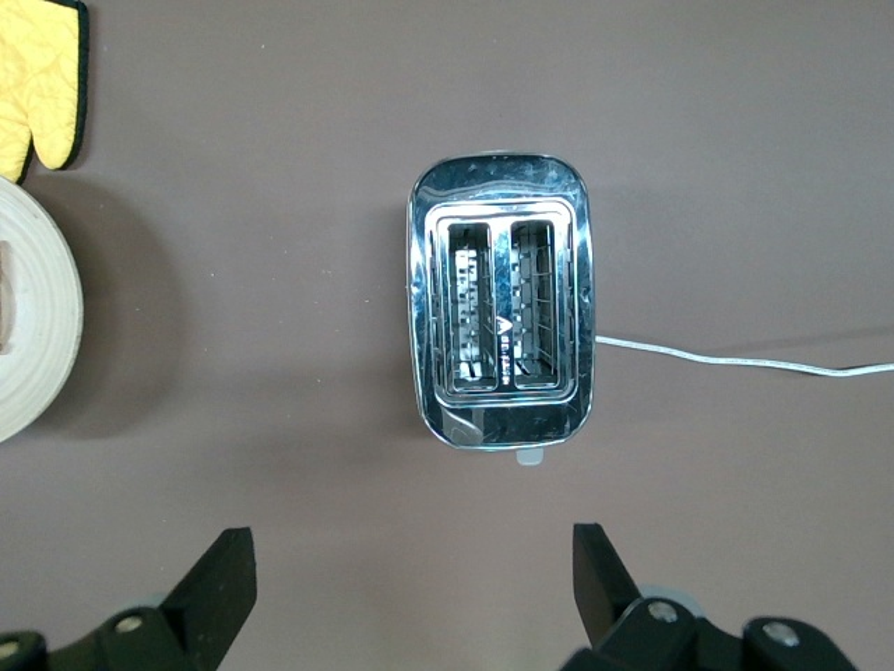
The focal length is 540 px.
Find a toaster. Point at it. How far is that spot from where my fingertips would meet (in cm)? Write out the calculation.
Where the fingertips would meet: pixel (414, 534), depth ~ 16.4 cm
Toaster: pixel (500, 301), depth ~ 45.0 cm
Forward = object depth - fingertip depth = 45.0 - 16.4 = 28.6 cm
Right of the fingertips ~ 5.2 cm
Down from the fingertips ~ -9.0 cm
Straight-line distance = sqrt(forward**2 + right**2 + down**2) = sqrt(28.6**2 + 5.2**2 + (-9.0)**2) = 30.4 cm
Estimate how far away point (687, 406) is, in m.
0.639
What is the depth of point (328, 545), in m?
0.661
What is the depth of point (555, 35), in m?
0.594
